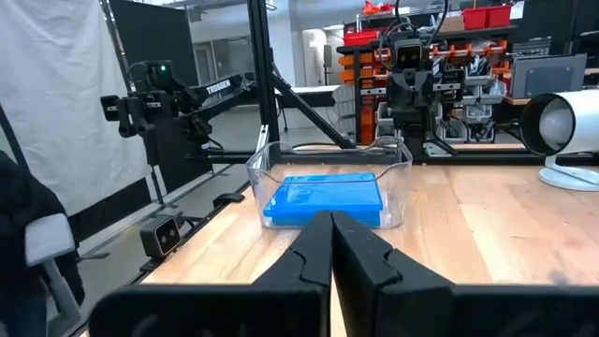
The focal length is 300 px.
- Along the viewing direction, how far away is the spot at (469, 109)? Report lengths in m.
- 2.03 metres.
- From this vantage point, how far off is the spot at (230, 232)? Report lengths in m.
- 0.49 metres.
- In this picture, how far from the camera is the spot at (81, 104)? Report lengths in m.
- 2.20 metres.
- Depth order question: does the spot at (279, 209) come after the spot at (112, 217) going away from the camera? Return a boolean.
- False
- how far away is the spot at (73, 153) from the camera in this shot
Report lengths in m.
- 2.11 metres.
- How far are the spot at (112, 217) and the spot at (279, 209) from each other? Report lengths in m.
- 2.39 metres.
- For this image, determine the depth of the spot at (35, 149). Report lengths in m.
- 1.89 metres.
